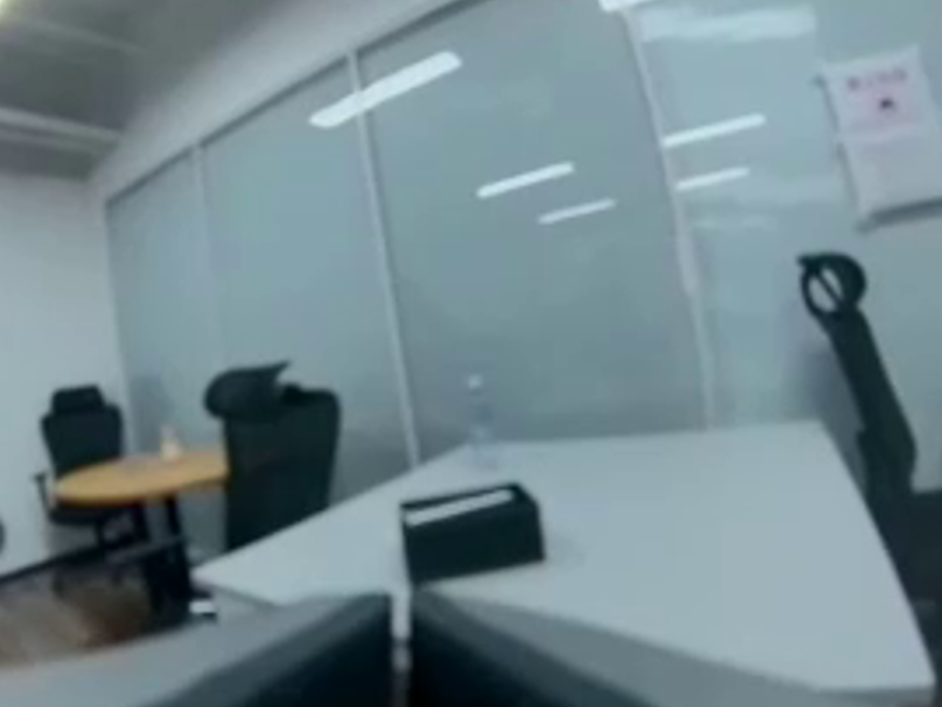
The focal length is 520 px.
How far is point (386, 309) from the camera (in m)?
2.086
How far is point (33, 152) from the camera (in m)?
3.131
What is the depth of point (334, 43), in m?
2.144
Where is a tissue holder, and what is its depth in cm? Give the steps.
Pixel: (467, 533)
Opposite edges: (405, 544), (540, 520)
Span in pixels = √((540 − 405)² + (544 − 520)²) = 137 px
Real span ≈ 19.1 cm
Distance from the camera = focal length × real span / span in pixels = 520 × 19.1 / 137 = 72.5 cm
